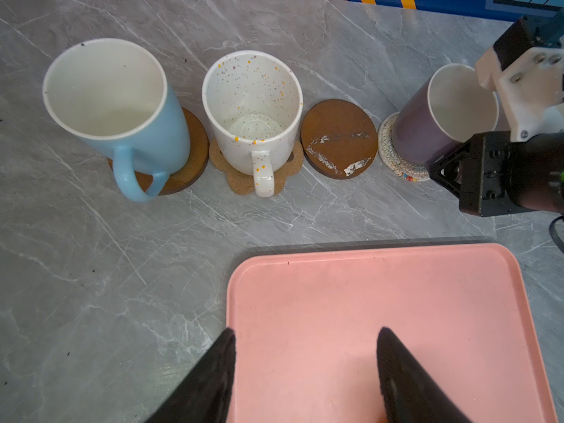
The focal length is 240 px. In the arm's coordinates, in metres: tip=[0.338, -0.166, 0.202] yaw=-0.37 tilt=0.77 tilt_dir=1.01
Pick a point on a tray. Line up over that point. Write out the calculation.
Tray: at (312, 304)
Spot straight below the gripper: (275, 303)
Offset right in the picture ≈ 0.043 m
Offset up in the picture ≈ -0.002 m
Picture right, in the arm's axes = (cos(yaw), sin(yaw)) = (cos(-0.37), sin(-0.37)) = (0.932, -0.362)
Picture up, in the arm's axes = (-sin(yaw), cos(yaw)) = (0.362, 0.932)
Move = offset right · picture right + offset up · picture up = 0.043 · (0.932, -0.362) + (-0.002) · (0.362, 0.932) = (0.039, -0.017) m
Goal = tip + move = (0.338, -0.166) + (0.039, -0.017) = (0.377, -0.183) m
Distance to move = √(0.039² + (-0.017)²) = 0.043 m
Lined up before the move (within 0.02 m)? 0.043 ≥ 0.02, so no
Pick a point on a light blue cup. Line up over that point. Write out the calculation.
Light blue cup: at (110, 99)
Spot straight below the gripper: (275, 303)
Offset right in the picture ≈ -0.165 m
Offset up in the picture ≈ 0.179 m
Picture right, in the arm's axes = (cos(yaw), sin(yaw)) = (cos(-0.37), sin(-0.37)) = (0.932, -0.362)
Picture up, in the arm's axes = (-sin(yaw), cos(yaw)) = (0.362, 0.932)
Move = offset right · picture right + offset up · picture up = -0.165 · (0.932, -0.362) + 0.179 · (0.362, 0.932) = (-0.089, 0.227) m
Goal = tip + move = (0.338, -0.166) + (-0.089, 0.227) = (0.249, 0.061) m
Distance to move = √((-0.089)² + 0.227²) = 0.244 m
Lined up before the move (within 0.02 m)? 0.244 ≥ 0.02, so no
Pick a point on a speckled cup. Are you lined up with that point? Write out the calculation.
Speckled cup: at (253, 100)
Spot straight below the gripper: (275, 303)
Offset right in the picture ≈ -0.035 m
Offset up in the picture ≈ 0.216 m
Picture right, in the arm's axes = (cos(yaw), sin(yaw)) = (cos(-0.37), sin(-0.37)) = (0.932, -0.362)
Picture up, in the arm's axes = (-sin(yaw), cos(yaw)) = (0.362, 0.932)
Move = offset right · picture right + offset up · picture up = -0.035 · (0.932, -0.362) + 0.216 · (0.362, 0.932) = (0.046, 0.214) m
Goal = tip + move = (0.338, -0.166) + (0.046, 0.214) = (0.384, 0.048) m
Distance to move = √(0.046² + 0.214²) = 0.219 m
Lined up (within 0.02 m)? 0.219 ≥ 0.02, so no
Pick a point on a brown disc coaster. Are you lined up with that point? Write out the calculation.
Brown disc coaster: at (338, 128)
Spot straight below the gripper: (275, 303)
Offset right in the picture ≈ 0.078 m
Offset up in the picture ≈ 0.211 m
Picture right, in the arm's axes = (cos(yaw), sin(yaw)) = (cos(-0.37), sin(-0.37)) = (0.932, -0.362)
Picture up, in the arm's axes = (-sin(yaw), cos(yaw)) = (0.362, 0.932)
Move = offset right · picture right + offset up · picture up = 0.078 · (0.932, -0.362) + 0.211 · (0.362, 0.932) = (0.149, 0.168) m
Goal = tip + move = (0.338, -0.166) + (0.149, 0.168) = (0.487, 0.002) m
Distance to move = √(0.149² + 0.168²) = 0.225 m
Lined up (within 0.02 m)? 0.225 ≥ 0.02, so no
